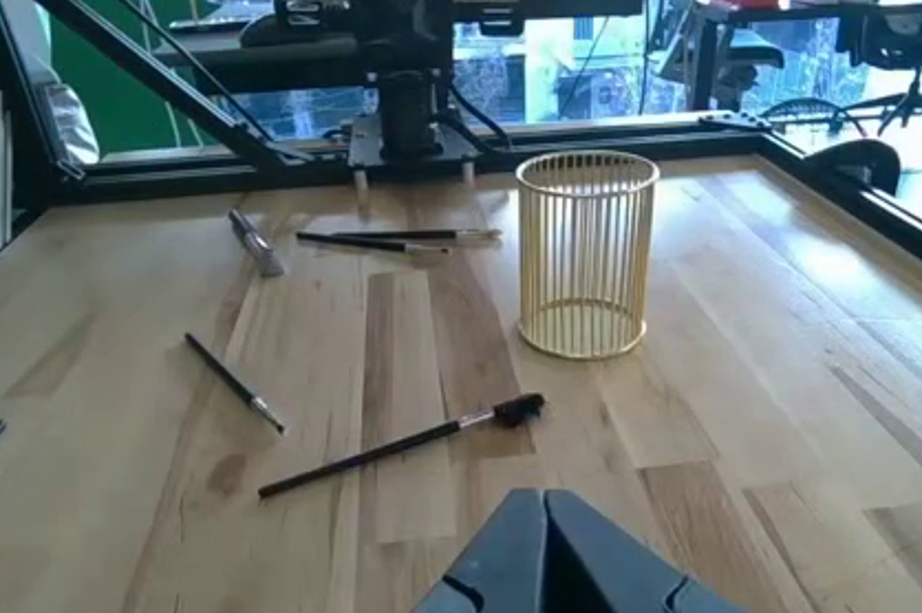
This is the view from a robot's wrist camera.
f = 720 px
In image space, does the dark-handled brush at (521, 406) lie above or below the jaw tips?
above
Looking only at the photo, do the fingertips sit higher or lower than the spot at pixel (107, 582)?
higher
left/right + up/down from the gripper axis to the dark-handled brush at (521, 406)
1.0 cm to the right, then 8.1 cm down
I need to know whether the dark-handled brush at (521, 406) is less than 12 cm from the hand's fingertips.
no
